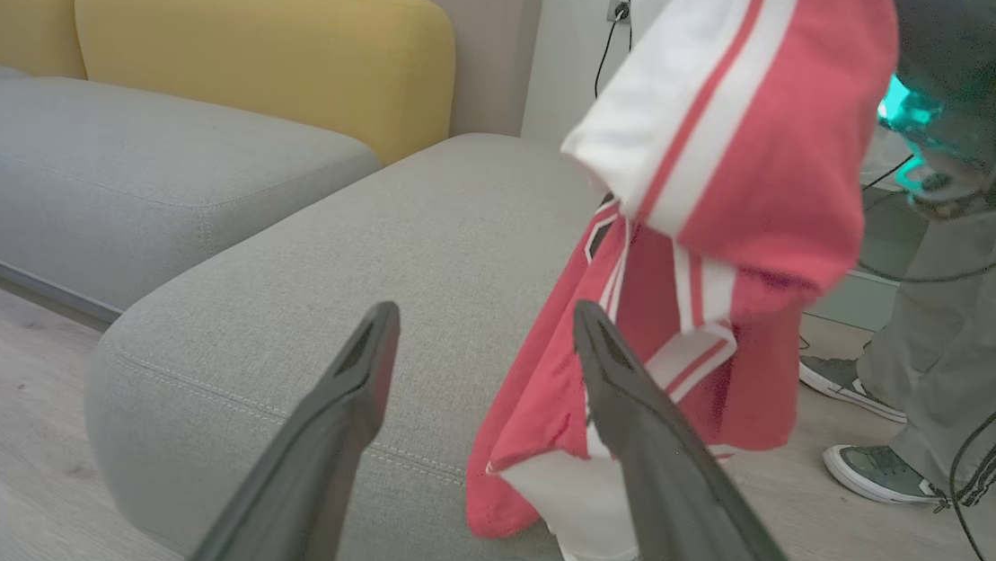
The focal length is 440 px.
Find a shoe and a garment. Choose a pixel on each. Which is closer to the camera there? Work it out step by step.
Shoe: pixel (869, 469), depth: about 74.1 cm
Garment: pixel (973, 332), depth: about 62.2 cm
Comparison: 62.2 < 74.1
Answer: garment
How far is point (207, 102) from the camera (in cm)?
109.1
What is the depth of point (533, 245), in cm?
61.4
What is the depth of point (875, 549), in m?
0.652
